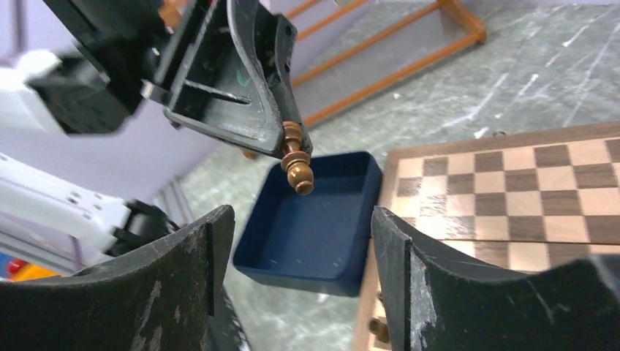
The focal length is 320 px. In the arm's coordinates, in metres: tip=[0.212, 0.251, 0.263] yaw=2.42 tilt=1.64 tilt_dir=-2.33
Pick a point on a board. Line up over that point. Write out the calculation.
Board: pixel (511, 197)
Spot straight below the gripper: below the picture
Gap right in the picture ≈ 0.121 m
Gap up in the picture ≈ 0.129 m
Picture right, in the arm's axes = (cos(yaw), sin(yaw)) = (cos(2.42), sin(2.42)) = (-0.751, 0.661)
Picture up, in the arm's axes = (-sin(yaw), cos(yaw)) = (-0.661, -0.751)
Move = gap right * picture right + gap up * picture up = 0.121 * (-0.751, 0.661) + 0.129 * (-0.661, -0.751) = (-0.176, -0.017) m
New position = tip + move = (0.212, 0.251) + (-0.176, -0.017) = (0.036, 0.234) m
Distance to move = sqrt((-0.176)^2 + (-0.017)^2) = 0.177 m
Lined up before moving (within 0.02 m)? 0.177 >= 0.02, so no
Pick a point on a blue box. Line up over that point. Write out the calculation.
Blue box: pixel (302, 246)
Spot straight below the gripper: below the picture
Gap right in the picture ≈ -0.149 m
Gap up in the picture ≈ 0.158 m
Picture right, in the arm's axes = (cos(yaw), sin(yaw)) = (cos(2.42), sin(2.42)) = (-0.751, 0.661)
Picture up, in the arm's axes = (-sin(yaw), cos(yaw)) = (-0.661, -0.751)
Move = gap right * picture right + gap up * picture up = -0.149 * (-0.751, 0.661) + 0.158 * (-0.661, -0.751) = (0.007, -0.217) m
New position = tip + move = (0.212, 0.251) + (0.007, -0.217) = (0.219, 0.034) m
Distance to move = sqrt(0.007^2 + (-0.217)^2) = 0.217 m
Lined up before moving (within 0.02 m)? 0.217 >= 0.02, so no
